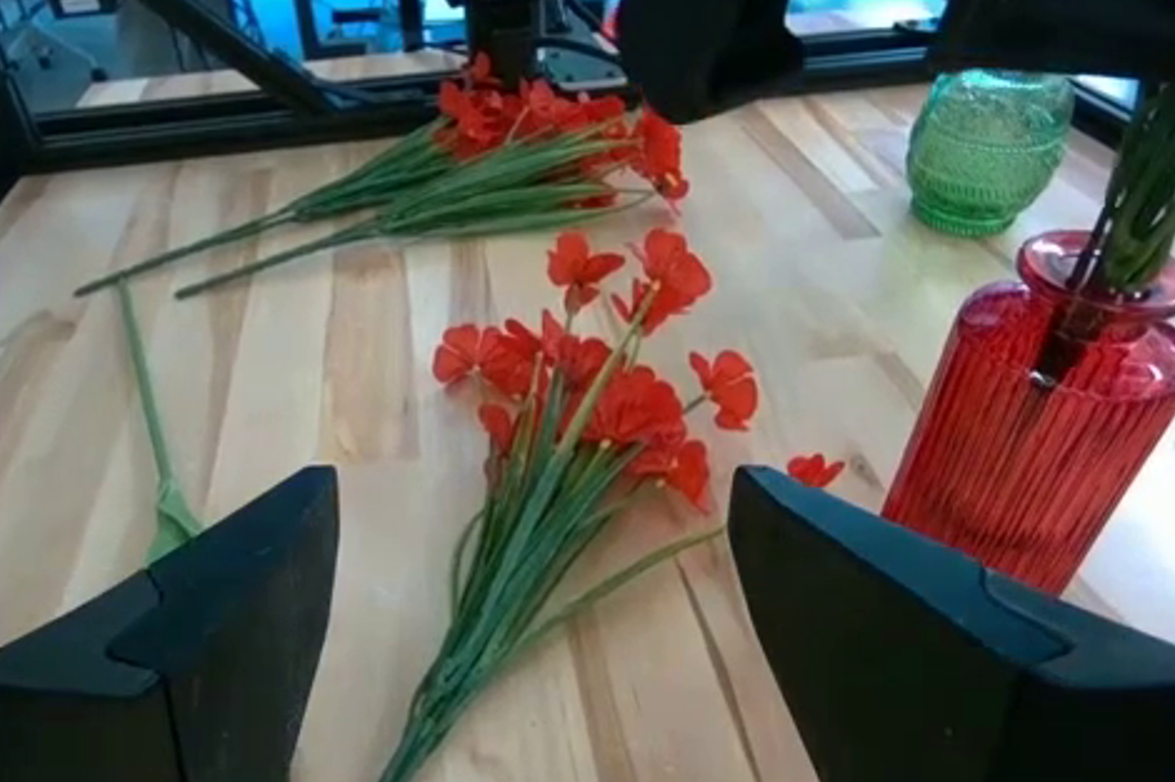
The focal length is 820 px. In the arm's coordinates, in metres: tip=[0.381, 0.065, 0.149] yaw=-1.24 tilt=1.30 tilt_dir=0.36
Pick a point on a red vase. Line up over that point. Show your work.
Red vase: at (1046, 415)
Where the gripper would land: below the image
Gap right in the image: about 0.121 m
Gap up in the image: about 0.073 m
Image right, in the arm's axes = (cos(yaw), sin(yaw)) = (cos(-1.24), sin(-1.24)) = (0.325, -0.946)
Image up, in the arm's axes = (-sin(yaw), cos(yaw)) = (0.946, 0.325)
Move = gap right * image right + gap up * image up = 0.121 * (0.325, -0.946) + 0.073 * (0.946, 0.325) = (0.108, -0.091) m
New position = tip + move = (0.381, 0.065) + (0.108, -0.091) = (0.489, -0.026) m
Length of the move = sqrt(0.108^2 + (-0.091)^2) = 0.141 m
Lined up to begin with (within 0.02 m)? 0.141 >= 0.02, so no
